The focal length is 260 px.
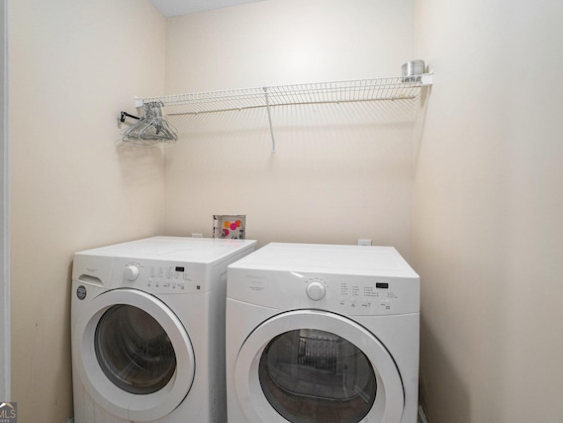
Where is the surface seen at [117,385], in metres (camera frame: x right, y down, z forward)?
(-0.76, 0.80, 1.19)

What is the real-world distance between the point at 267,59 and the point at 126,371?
2014 millimetres

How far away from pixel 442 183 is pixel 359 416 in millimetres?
994

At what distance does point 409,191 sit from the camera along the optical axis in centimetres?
167

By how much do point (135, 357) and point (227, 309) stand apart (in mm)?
647

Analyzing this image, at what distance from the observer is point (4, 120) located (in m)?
0.36

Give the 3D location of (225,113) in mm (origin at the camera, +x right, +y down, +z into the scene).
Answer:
(-414, -710, 1896)

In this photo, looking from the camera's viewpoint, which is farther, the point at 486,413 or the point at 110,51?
the point at 110,51

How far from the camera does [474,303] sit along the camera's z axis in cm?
89

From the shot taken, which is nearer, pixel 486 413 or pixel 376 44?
pixel 486 413

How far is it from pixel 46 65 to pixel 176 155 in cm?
90

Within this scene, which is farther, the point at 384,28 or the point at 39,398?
the point at 384,28

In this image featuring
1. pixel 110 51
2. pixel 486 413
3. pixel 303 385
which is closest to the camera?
pixel 486 413

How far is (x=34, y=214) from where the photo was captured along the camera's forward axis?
110cm

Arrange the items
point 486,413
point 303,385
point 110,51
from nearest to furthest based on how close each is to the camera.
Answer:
point 486,413 < point 303,385 < point 110,51

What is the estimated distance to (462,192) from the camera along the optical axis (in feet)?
3.26

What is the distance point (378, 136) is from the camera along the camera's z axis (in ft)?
5.57

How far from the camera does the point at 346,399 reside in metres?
1.04

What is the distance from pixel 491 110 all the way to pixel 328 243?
111 centimetres

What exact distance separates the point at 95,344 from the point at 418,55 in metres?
2.31

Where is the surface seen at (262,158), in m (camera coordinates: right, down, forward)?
(-0.14, -0.37, 1.84)

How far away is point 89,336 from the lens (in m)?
1.19

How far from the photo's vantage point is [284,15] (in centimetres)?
179
